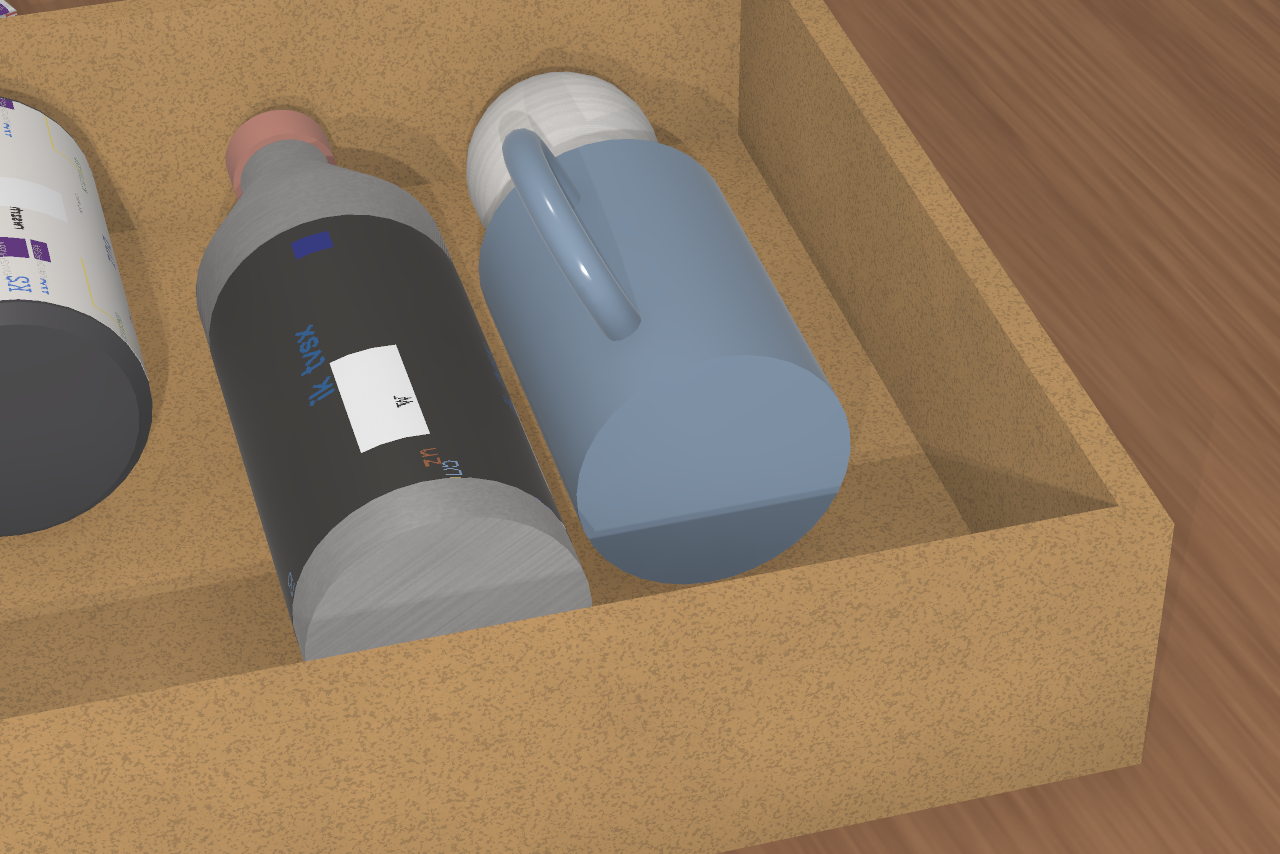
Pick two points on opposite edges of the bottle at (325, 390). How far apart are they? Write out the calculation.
Real size ≈ 6.8 cm
Opposite edges: (230, 419), (486, 341)
Size in pixels = sqrt((486 - 230)^2 + (419 - 341)^2) = 268 px
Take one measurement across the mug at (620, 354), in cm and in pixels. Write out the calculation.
Real size ≈ 6.9 cm
Opposite edges: (526, 395), (775, 288)
Size in pixels = sqrt((775 - 526)^2 + (395 - 288)^2) = 271 px
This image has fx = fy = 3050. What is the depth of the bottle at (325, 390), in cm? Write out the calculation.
Depth = focal length * real size / size in pixels = 3050 * 6.8 / 268 = 77.4 cm
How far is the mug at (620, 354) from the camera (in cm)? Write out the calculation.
Depth = focal length * real size / size in pixels = 3050 * 6.9 / 271 = 77.7 cm
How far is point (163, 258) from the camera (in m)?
0.897
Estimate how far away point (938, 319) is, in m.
0.793
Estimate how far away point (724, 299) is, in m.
0.760
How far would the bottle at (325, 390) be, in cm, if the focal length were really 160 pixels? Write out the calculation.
Depth = focal length * real size / size in pixels = 160 * 6.8 / 268 = 4.1 cm
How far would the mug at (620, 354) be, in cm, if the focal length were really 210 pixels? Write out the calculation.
Depth = focal length * real size / size in pixels = 210 * 6.9 / 271 = 5.3 cm
